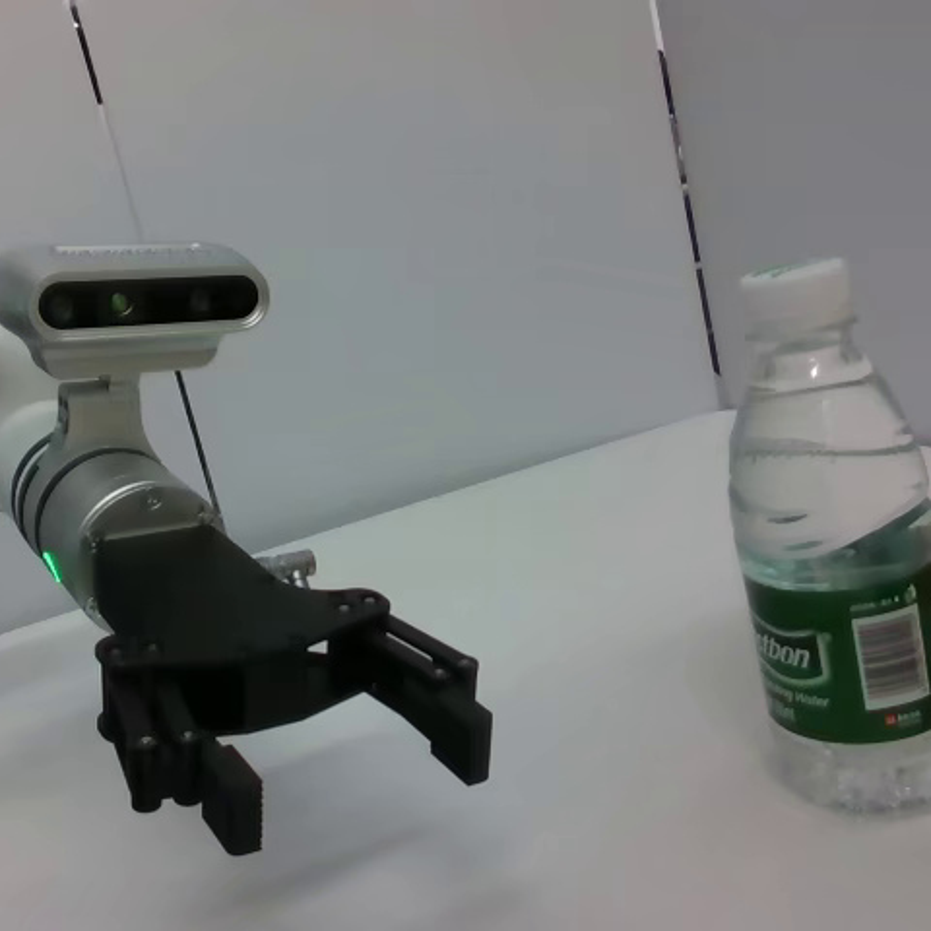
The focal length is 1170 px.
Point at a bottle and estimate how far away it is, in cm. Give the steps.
Location: (840, 561)
Edge pixels: (829, 260), (829, 807)
Span in the image = 807 − 260 = 547 px
Real span ≈ 17.7 cm
Depth = focal length × real span ÷ span in the image = 1170 × 17.7 ÷ 547 = 37.9 cm
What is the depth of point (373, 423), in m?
0.88
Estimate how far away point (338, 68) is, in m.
0.82
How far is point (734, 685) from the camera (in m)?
0.49
